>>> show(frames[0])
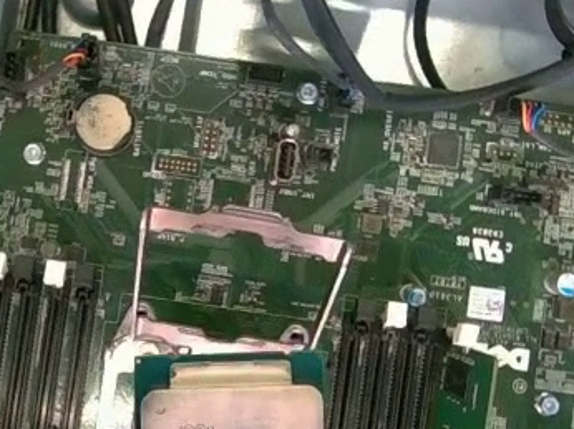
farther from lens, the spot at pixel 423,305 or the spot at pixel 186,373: the spot at pixel 423,305
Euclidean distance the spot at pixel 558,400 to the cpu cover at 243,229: 13 cm
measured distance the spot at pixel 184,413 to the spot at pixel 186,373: 1 cm
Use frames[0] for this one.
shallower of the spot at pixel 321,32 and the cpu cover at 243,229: the spot at pixel 321,32
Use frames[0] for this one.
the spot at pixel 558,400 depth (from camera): 25 cm
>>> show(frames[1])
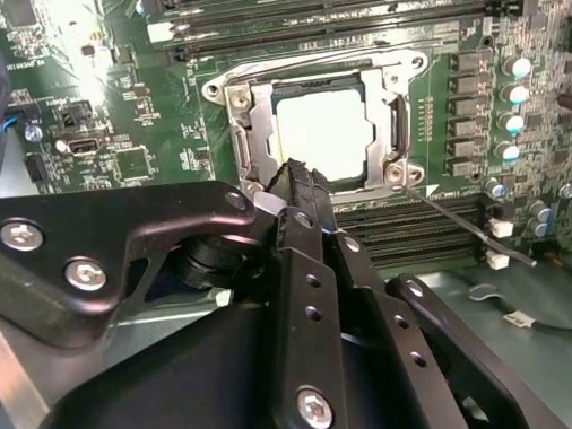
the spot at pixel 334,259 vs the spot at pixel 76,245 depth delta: 5 cm
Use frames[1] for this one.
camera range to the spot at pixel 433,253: 25 cm
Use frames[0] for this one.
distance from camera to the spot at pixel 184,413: 15 cm
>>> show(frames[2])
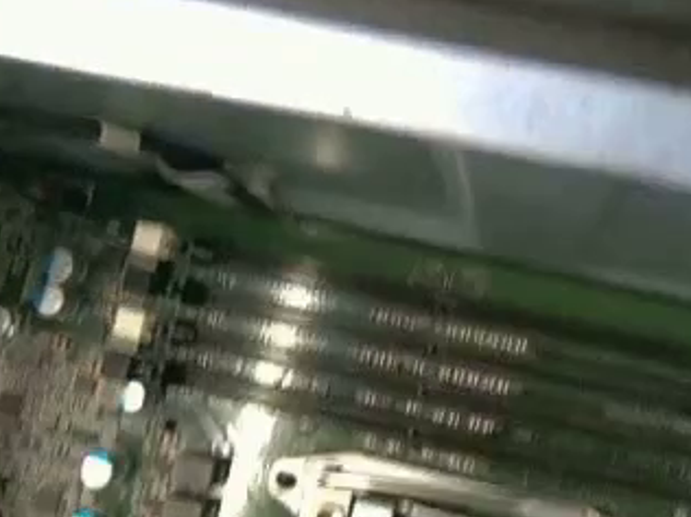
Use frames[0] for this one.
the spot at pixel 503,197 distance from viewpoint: 25 cm
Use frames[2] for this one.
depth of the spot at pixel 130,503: 22 cm
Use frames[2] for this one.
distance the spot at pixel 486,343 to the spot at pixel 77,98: 10 cm
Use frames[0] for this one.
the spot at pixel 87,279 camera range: 21 cm
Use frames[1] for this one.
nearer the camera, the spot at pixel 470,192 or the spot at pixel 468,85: the spot at pixel 468,85
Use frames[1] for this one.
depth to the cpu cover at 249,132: 21 cm
